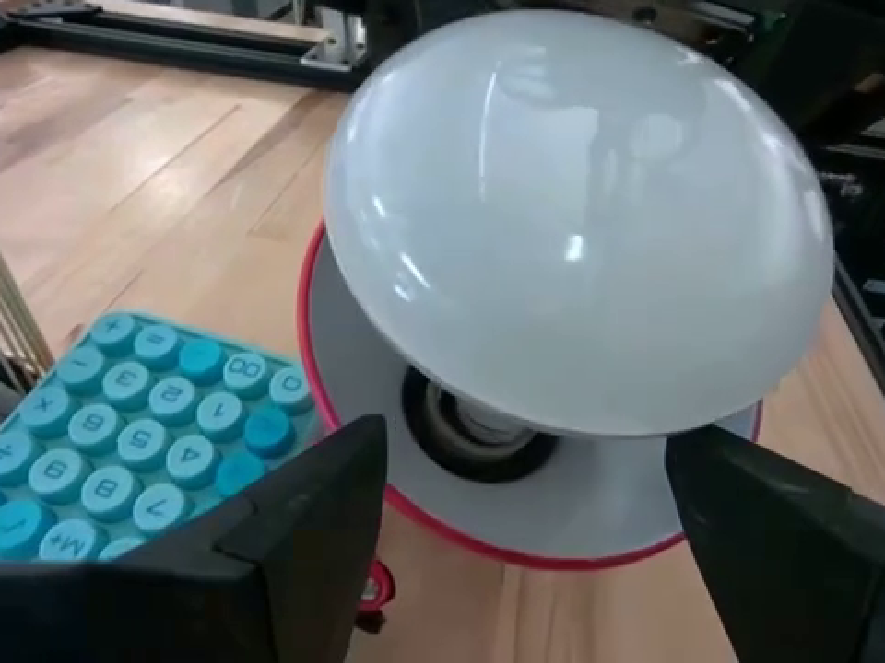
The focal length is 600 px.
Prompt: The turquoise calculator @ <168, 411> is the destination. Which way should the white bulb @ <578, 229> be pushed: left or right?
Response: left

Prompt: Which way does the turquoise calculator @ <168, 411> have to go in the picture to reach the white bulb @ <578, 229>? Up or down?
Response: up

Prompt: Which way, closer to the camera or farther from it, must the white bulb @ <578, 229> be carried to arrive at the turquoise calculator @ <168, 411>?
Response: farther

